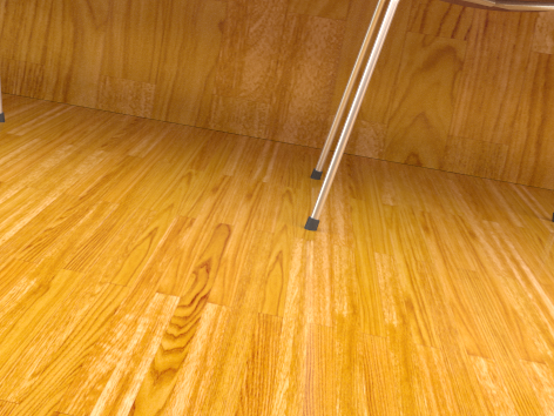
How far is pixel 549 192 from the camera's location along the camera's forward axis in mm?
2072

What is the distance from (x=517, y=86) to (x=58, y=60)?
91 centimetres

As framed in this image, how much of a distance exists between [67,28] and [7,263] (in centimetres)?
109

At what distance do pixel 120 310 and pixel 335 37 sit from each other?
1162 mm

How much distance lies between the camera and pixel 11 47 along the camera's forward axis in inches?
82.1

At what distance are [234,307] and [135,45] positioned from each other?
111 centimetres

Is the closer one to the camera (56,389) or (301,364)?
(56,389)

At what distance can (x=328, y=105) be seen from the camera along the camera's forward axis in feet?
6.83

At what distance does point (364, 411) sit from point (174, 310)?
237 millimetres

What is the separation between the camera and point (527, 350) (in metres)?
1.12

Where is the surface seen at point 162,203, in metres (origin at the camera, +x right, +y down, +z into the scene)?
(-0.16, -0.01, 1.44)

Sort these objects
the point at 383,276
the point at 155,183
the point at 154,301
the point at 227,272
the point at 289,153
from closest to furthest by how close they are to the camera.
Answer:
1. the point at 154,301
2. the point at 227,272
3. the point at 383,276
4. the point at 155,183
5. the point at 289,153

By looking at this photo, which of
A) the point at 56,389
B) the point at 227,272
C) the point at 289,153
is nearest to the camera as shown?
the point at 56,389

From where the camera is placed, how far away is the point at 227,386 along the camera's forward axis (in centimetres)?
88

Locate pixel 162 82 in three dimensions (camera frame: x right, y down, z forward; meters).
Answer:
(-0.23, -0.25, 2.09)

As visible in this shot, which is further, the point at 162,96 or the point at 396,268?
the point at 162,96

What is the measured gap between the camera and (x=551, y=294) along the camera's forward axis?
53.2 inches

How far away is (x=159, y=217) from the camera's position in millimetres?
1365

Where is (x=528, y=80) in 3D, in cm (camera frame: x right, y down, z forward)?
(48, -25, 205)

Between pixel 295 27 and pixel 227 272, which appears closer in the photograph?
pixel 227 272

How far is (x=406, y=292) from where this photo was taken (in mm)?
1244

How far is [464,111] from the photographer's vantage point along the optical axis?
6.79 feet

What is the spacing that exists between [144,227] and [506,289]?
46cm
